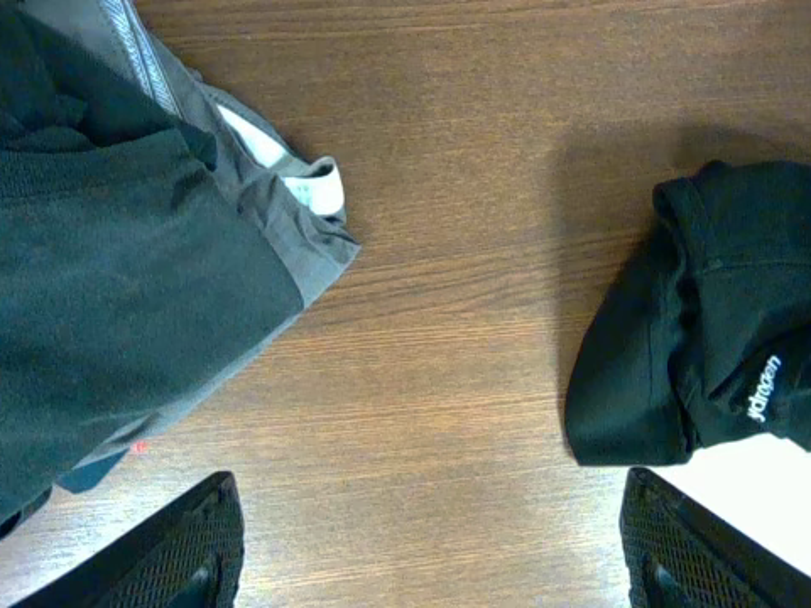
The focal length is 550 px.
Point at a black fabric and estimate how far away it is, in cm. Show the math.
Position in the image: (784, 321)
Edges: (769, 164), (769, 431)
Apparent size = 431 - 164 = 267 px
True size ~ 15.4 cm
Depth = focal length * true size / apparent size = 550 * 15.4 / 267 = 31.7 cm
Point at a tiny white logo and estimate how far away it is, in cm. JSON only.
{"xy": [766, 385], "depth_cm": 30.4}
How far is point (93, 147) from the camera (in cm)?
22.5
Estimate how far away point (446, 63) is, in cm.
32.6
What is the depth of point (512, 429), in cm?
35.6
